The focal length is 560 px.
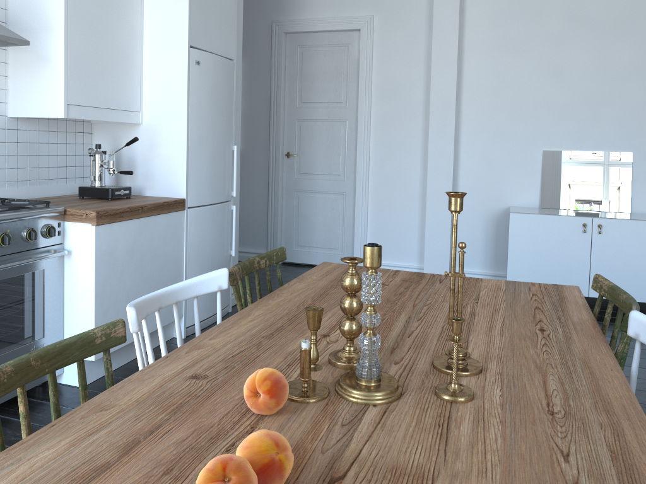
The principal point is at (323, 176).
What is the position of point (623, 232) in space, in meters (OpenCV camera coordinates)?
(2.26, 0.42, 4.17)

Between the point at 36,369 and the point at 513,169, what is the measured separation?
14.8 feet

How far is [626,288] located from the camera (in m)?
4.18

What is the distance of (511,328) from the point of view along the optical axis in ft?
5.20

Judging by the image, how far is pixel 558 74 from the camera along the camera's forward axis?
15.7 feet

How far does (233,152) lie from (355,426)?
3.11m

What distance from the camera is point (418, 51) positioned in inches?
203

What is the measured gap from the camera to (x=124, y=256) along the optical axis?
2892 mm

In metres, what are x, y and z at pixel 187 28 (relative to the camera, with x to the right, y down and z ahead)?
(-0.82, -0.89, 3.36)

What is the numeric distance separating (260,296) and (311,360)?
0.78 meters

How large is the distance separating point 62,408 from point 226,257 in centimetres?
155

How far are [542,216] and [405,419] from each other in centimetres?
366

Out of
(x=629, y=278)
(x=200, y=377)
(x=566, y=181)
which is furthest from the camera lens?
(x=566, y=181)

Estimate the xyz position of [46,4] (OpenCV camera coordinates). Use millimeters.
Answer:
(-1433, -888, 2879)

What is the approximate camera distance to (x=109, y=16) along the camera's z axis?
3.16m

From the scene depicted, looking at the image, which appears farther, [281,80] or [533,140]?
[281,80]

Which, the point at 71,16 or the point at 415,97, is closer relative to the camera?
the point at 71,16

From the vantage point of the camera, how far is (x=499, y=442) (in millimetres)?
963

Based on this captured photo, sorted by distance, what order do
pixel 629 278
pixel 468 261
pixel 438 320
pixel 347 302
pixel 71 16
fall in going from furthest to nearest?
pixel 468 261 > pixel 629 278 > pixel 71 16 > pixel 438 320 > pixel 347 302

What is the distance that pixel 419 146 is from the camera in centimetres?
519

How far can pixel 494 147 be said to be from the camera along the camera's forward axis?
16.3 ft

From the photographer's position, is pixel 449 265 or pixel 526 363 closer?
pixel 526 363

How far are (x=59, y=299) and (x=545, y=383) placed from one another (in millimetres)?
2334
